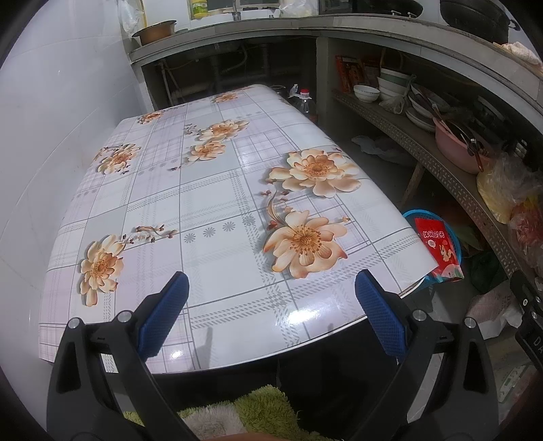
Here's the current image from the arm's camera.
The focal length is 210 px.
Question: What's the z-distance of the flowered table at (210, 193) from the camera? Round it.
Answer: The depth is 11 inches.

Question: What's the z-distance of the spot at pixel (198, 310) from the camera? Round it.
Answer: The depth is 7 inches.

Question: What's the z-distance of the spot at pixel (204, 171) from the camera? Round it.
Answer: The depth is 13 inches.

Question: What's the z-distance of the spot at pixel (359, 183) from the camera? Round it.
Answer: The depth is 11 inches.

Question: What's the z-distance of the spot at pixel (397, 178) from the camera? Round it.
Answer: The depth is 38 inches.

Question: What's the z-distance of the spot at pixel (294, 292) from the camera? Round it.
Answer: The depth is 7 inches.

